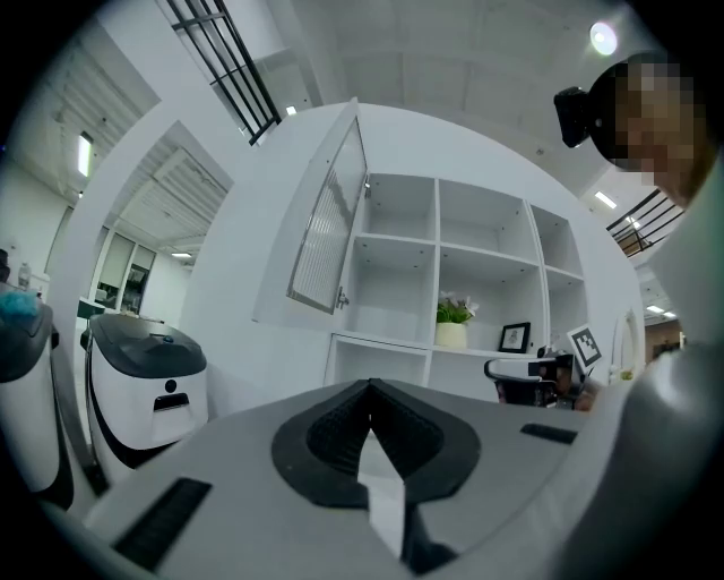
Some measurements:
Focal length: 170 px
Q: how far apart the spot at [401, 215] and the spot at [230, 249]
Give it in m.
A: 1.101 metres.
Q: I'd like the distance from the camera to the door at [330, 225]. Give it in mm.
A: 367 millimetres.
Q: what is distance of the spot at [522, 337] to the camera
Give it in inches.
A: 18.6 inches.
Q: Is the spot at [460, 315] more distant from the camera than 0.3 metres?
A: Yes.
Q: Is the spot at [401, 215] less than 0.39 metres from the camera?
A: No.
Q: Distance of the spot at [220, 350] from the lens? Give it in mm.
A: 782 millimetres.
